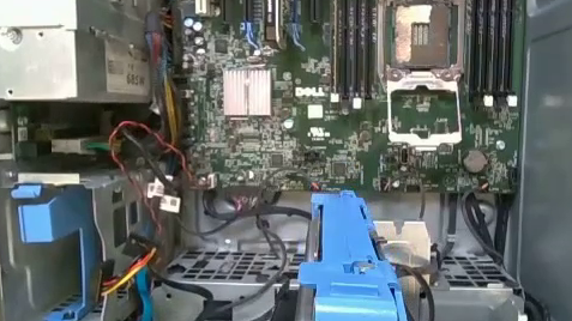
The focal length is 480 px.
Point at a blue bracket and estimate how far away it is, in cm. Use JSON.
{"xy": [46, 222], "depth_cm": 33.3}
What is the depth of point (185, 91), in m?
0.449
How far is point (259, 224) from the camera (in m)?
0.469
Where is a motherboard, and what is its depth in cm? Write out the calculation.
Location: (347, 6)
Edge pixels: (173, 32), (523, 32)
Size in pixels = 523 − 173 = 350 px
Physical size ≈ 32.3 cm
Distance from the camera = focal length × physical size / size in pixels = 480 × 32.3 / 350 = 44.3 cm
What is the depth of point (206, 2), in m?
0.435
